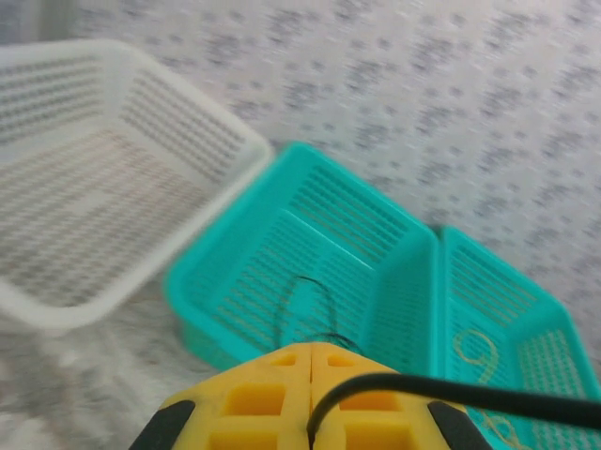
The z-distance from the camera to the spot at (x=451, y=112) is 499 millimetres.
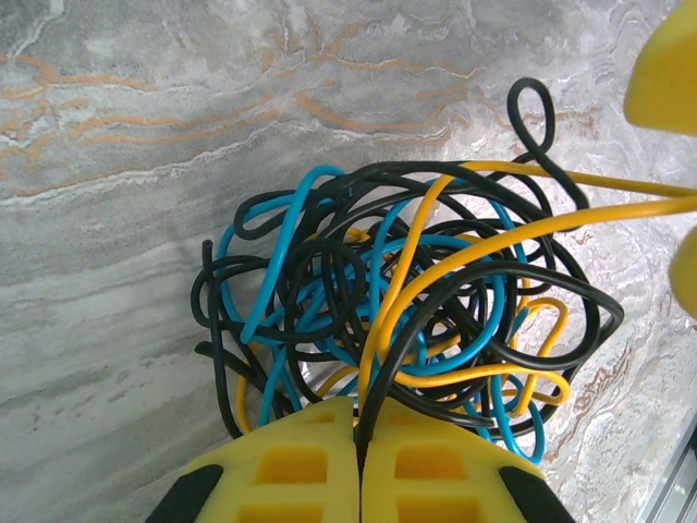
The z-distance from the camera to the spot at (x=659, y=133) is 213 millimetres.
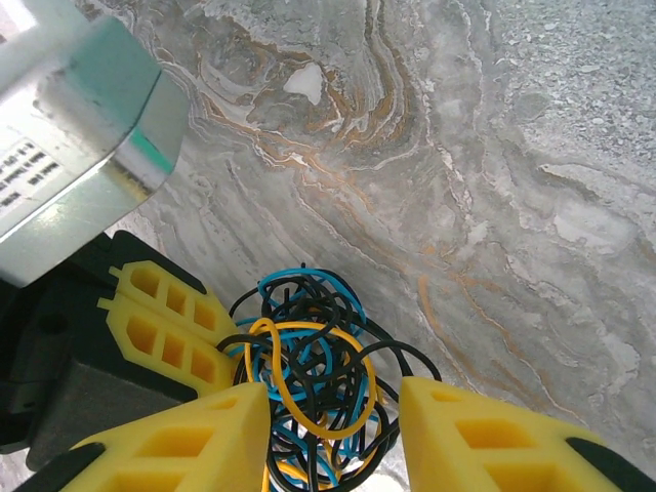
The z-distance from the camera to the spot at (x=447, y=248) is 155 millimetres.
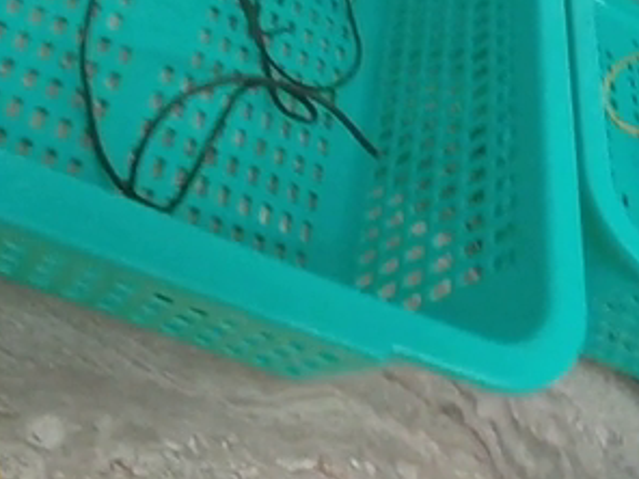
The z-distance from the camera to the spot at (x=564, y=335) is 232 millimetres.
